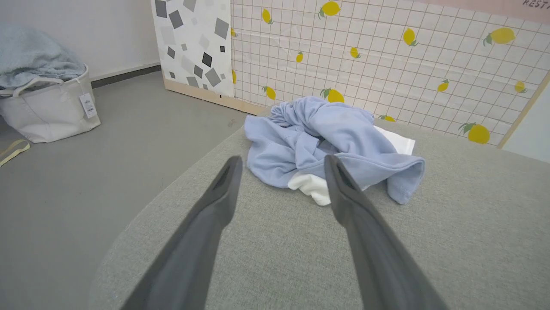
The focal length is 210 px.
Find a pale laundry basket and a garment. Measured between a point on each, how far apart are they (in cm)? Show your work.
Pale laundry basket: pixel (47, 108), depth ≈ 78.9 cm
Garment: pixel (326, 142), depth ≈ 26.9 cm
Gap across the image ≈ 95.7 cm
Depth gap = 78.9 - 26.9 = 52.0 cm
Total distance = sqrt(gap across the image^2 + depth gap^2) = sqrt(95.7^2 + 52.0^2) = 108.9 cm
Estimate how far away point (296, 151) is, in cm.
24.0
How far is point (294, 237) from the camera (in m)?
0.212
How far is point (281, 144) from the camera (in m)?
0.291
